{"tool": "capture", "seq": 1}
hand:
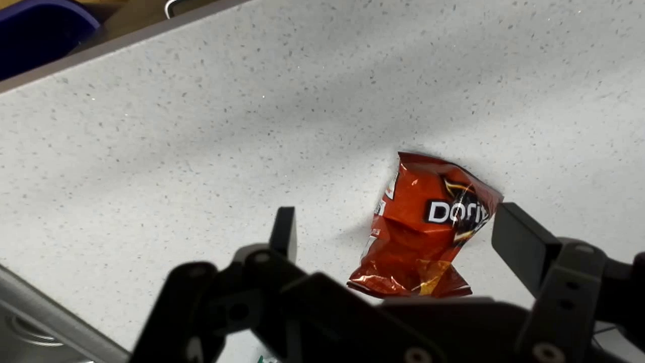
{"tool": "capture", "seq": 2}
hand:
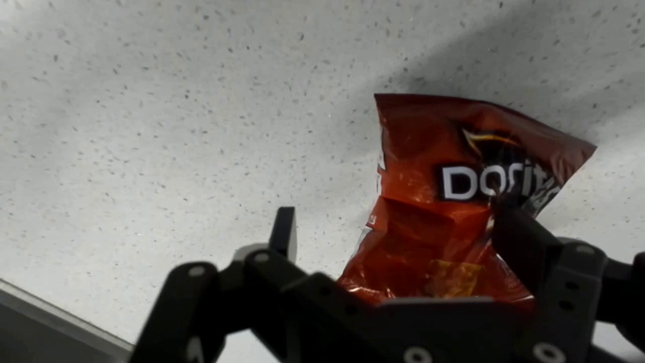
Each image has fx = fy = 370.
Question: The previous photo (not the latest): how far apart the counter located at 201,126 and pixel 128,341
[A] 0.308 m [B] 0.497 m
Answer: [A] 0.308 m

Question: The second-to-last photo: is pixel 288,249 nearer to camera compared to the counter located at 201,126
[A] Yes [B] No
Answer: [A] Yes

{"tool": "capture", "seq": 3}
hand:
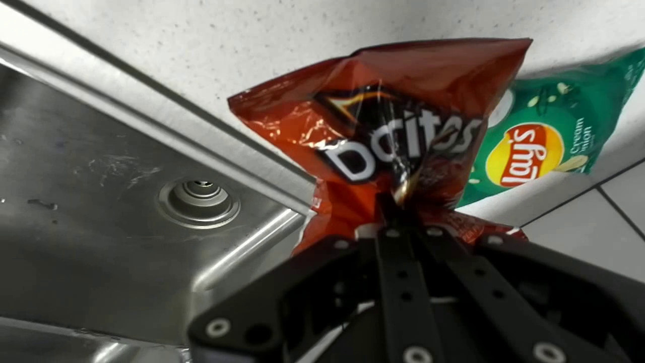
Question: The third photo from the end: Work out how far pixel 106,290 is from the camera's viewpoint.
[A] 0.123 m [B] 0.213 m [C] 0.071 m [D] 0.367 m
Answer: [D] 0.367 m

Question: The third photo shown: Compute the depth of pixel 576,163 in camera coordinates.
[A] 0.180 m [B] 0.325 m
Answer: [B] 0.325 m

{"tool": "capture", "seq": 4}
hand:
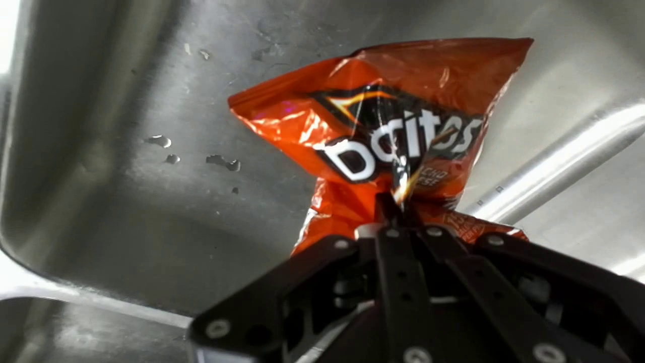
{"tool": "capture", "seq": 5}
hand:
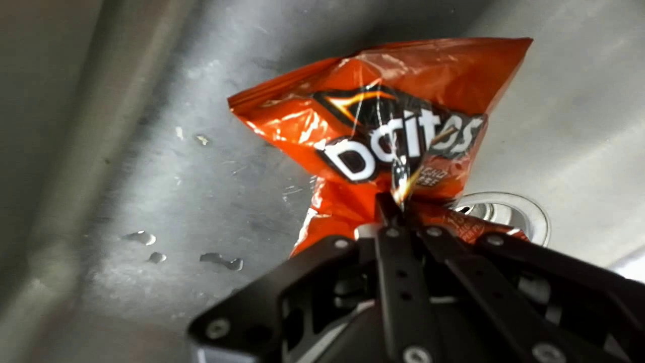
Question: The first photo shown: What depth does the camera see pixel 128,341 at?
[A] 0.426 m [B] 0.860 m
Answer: [A] 0.426 m

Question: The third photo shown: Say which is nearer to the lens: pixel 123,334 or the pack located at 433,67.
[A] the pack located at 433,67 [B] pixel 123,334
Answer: [A] the pack located at 433,67

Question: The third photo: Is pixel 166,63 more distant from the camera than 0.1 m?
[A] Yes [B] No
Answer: [A] Yes

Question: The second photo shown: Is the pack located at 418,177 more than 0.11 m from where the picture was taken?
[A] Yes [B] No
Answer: [A] Yes

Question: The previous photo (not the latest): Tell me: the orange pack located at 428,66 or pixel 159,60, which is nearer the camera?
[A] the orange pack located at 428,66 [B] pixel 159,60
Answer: [A] the orange pack located at 428,66

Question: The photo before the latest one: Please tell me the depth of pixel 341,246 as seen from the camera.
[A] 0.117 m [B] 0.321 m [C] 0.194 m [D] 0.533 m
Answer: [A] 0.117 m

